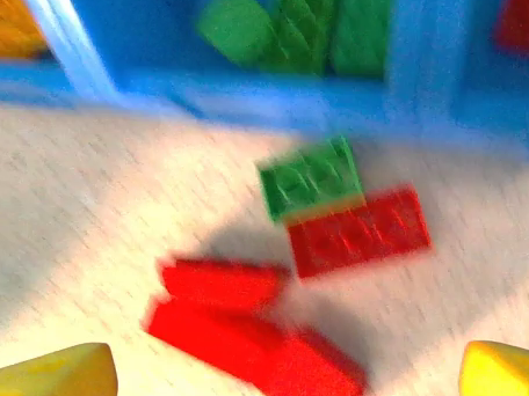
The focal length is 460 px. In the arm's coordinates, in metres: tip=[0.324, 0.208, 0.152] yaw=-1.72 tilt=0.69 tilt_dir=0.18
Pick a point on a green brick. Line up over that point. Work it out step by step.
Green brick: pixel (316, 178)
Spot straight below the gripper: (360, 316)
Offset right in the image: about -0.016 m
Offset up in the image: about 0.067 m
Image right, in the arm's axes = (cos(yaw), sin(yaw)) = (cos(-1.72), sin(-1.72)) = (-0.149, -0.989)
Image up, in the arm's axes = (-sin(yaw), cos(yaw)) = (0.989, -0.149)
Move = offset right * image right + offset up * image up = -0.016 * (-0.149, -0.989) + 0.067 * (0.989, -0.149) = (0.069, 0.006) m
Target = tip + move = (0.324, 0.208) + (0.069, 0.006) = (0.393, 0.214) m
Distance to move = sqrt(0.069^2 + 0.006^2) = 0.069 m
Lined up to begin with (within 0.02 m)? 0.069 >= 0.02, so no
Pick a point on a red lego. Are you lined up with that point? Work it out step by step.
Red lego: pixel (383, 228)
Spot straight below the gripper: (360, 316)
Offset right in the image: about 0.015 m
Offset up in the image: about 0.042 m
Image right, in the arm's axes = (cos(yaw), sin(yaw)) = (cos(-1.72), sin(-1.72)) = (-0.149, -0.989)
Image up, in the arm's axes = (-sin(yaw), cos(yaw)) = (0.989, -0.149)
Move = offset right * image right + offset up * image up = 0.015 * (-0.149, -0.989) + 0.042 * (0.989, -0.149) = (0.039, -0.021) m
Target = tip + move = (0.324, 0.208) + (0.039, -0.021) = (0.363, 0.187) m
Distance to move = sqrt(0.039^2 + (-0.021)^2) = 0.044 m
Lined up (within 0.02 m)? 0.044 >= 0.02, so no
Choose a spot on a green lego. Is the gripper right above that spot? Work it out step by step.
Green lego: pixel (236, 24)
Spot straight below the gripper: (360, 316)
Offset right in the image: about -0.055 m
Offset up in the image: about 0.151 m
Image right, in the arm's axes = (cos(yaw), sin(yaw)) = (cos(-1.72), sin(-1.72)) = (-0.149, -0.989)
Image up, in the arm's axes = (-sin(yaw), cos(yaw)) = (0.989, -0.149)
Move = offset right * image right + offset up * image up = -0.055 * (-0.149, -0.989) + 0.151 * (0.989, -0.149) = (0.158, 0.032) m
Target = tip + move = (0.324, 0.208) + (0.158, 0.032) = (0.482, 0.240) m
Distance to move = sqrt(0.158^2 + 0.032^2) = 0.161 m
Lined up (within 0.02 m)? 0.161 >= 0.02, so no
